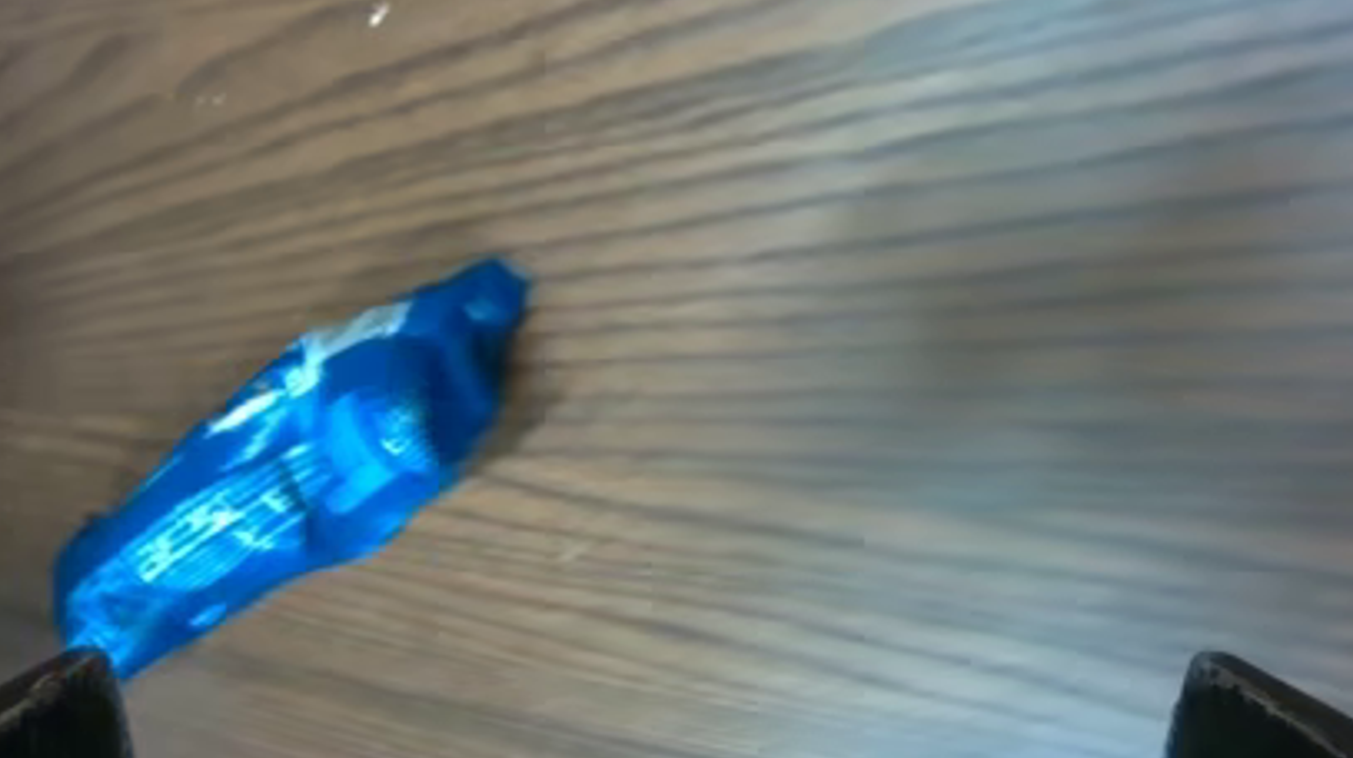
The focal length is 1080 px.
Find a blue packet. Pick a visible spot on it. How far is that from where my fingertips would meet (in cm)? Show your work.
Where the fingertips would meet: at (639, 709), depth ≈ 9.5 cm
Blue packet: at (294, 483), depth ≈ 25.8 cm
Ahead = object depth - fingertip depth = 25.8 - 9.5 = 16.3 cm
Right of the fingertips ≈ -8.3 cm
Down from the fingertips ≈ 0.6 cm
Distance = √(ahead² + right² + down²) = √(16.3² + (-8.3)² + 0.6²) = 18.3 cm
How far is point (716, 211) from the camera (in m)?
0.243
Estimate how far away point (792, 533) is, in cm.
24.9
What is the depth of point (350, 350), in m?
0.258
